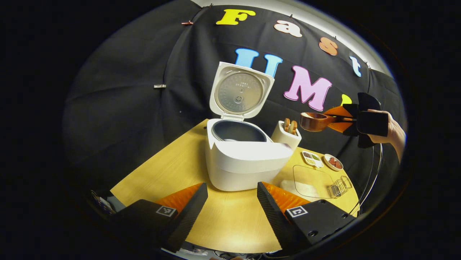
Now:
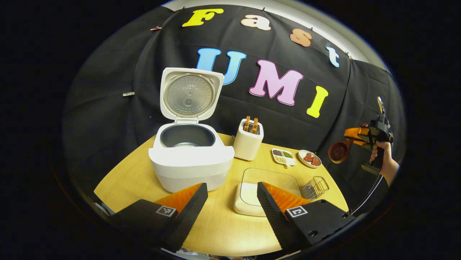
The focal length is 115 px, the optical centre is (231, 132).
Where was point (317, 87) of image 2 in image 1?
[343, 95]
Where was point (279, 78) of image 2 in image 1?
[311, 84]
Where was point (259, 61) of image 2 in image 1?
[294, 67]
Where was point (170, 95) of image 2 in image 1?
[222, 90]
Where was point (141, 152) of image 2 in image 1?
[178, 147]
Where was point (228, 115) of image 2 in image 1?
[263, 116]
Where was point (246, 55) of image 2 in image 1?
[282, 59]
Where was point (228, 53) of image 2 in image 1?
[265, 56]
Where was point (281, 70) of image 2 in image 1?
[313, 77]
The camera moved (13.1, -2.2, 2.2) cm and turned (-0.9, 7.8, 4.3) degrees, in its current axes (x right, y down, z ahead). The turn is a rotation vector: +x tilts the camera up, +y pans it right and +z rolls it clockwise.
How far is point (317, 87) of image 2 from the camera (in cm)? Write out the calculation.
Match in image 1: (343, 95)
Lens distortion: too large to triangulate
Depth ~ 64.3 cm
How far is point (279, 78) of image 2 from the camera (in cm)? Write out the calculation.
Match in image 1: (311, 84)
Lens distortion: too large to triangulate
Depth ~ 65.6 cm
